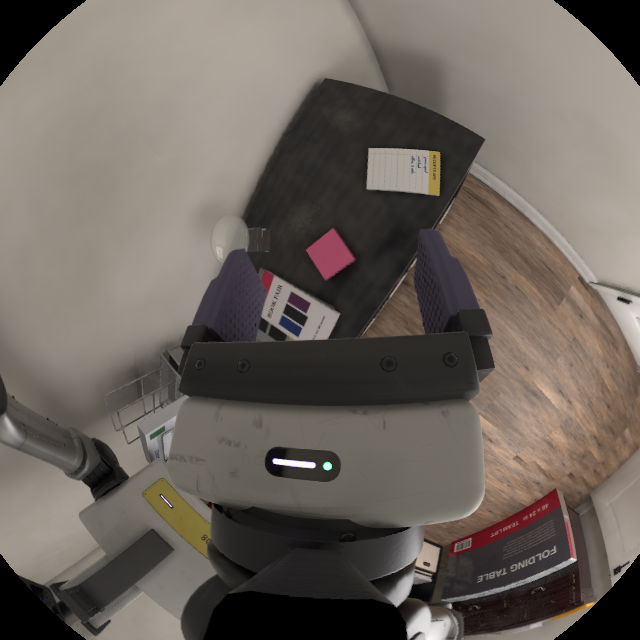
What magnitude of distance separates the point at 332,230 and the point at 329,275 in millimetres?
93

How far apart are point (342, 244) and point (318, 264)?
67mm

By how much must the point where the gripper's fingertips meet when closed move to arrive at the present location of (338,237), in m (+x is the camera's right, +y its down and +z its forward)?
(0.029, -0.132, 0.326)

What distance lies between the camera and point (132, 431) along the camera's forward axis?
25.46 inches

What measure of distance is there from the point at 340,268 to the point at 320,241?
70mm

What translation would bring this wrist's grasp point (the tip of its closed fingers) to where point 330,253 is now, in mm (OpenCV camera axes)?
(14, -103, 342)

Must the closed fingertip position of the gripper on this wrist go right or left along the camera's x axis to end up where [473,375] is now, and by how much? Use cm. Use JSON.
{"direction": "right", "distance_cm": 3.4}

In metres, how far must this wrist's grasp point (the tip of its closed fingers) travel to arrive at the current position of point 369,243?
0.350

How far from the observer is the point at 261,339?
2.029 ft

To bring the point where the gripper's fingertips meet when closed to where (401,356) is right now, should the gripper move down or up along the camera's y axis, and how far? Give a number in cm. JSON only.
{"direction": "down", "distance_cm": 4.1}

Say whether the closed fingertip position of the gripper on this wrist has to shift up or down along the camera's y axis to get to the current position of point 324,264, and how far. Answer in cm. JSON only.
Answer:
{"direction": "up", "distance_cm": 8.3}

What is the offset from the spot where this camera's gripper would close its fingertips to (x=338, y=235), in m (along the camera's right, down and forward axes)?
(0.030, -0.137, 0.328)

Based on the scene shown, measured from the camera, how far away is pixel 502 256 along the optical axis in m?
0.881

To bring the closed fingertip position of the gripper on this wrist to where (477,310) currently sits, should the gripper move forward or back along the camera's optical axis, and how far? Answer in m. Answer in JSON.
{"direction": "back", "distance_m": 0.057}

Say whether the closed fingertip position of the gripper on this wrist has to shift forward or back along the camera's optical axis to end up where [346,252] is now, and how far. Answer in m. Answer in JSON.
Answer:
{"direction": "forward", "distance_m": 0.328}

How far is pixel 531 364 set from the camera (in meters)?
0.914

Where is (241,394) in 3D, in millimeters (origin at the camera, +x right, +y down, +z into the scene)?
(-23, 22, 65)

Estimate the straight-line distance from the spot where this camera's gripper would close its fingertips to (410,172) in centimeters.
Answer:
37.6

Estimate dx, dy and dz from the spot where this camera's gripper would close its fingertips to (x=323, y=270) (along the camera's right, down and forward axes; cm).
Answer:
(0.0, -7.1, 35.8)

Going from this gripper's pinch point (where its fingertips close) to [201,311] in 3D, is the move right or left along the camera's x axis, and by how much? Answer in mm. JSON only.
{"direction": "left", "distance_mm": 60}
